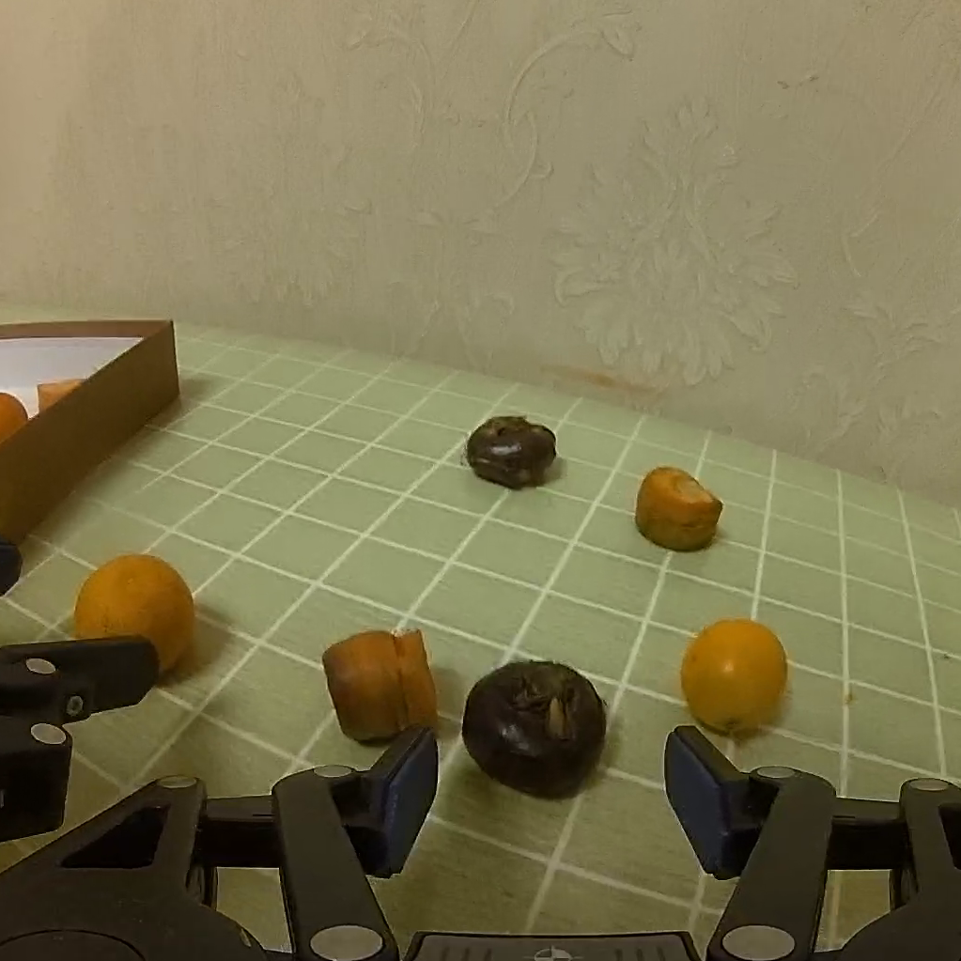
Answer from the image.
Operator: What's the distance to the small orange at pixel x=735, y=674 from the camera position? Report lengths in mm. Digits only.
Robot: 199
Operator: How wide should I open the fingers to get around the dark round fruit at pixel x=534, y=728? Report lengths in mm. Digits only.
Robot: 39
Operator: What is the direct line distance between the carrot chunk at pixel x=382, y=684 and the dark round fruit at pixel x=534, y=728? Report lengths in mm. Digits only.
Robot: 41
